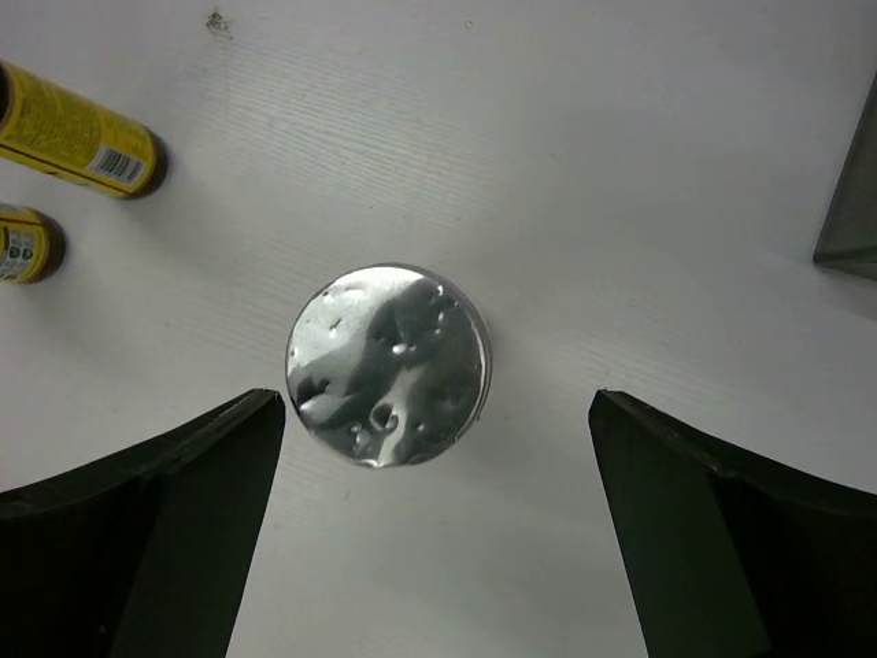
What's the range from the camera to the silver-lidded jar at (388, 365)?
14.8 centimetres
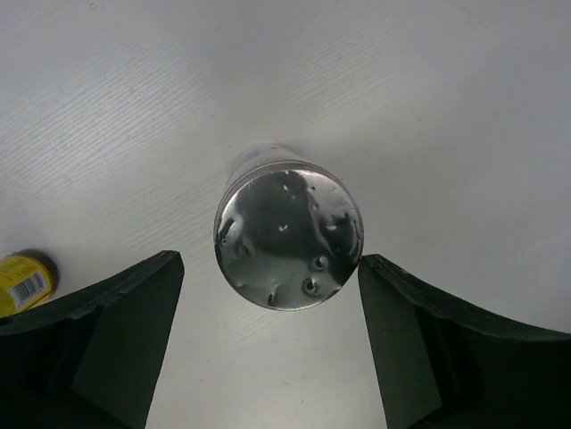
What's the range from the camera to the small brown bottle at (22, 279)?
23.5 centimetres
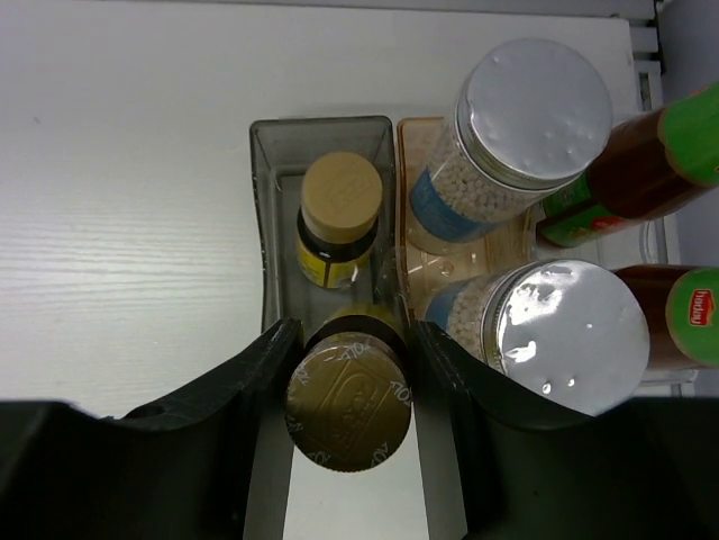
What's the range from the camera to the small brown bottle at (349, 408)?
9.6 centimetres
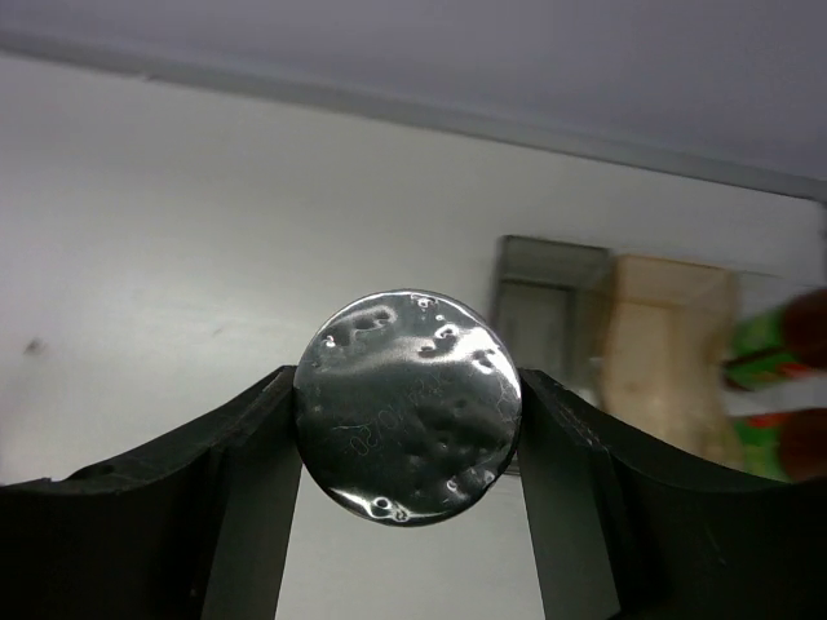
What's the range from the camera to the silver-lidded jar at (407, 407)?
12.0 centimetres
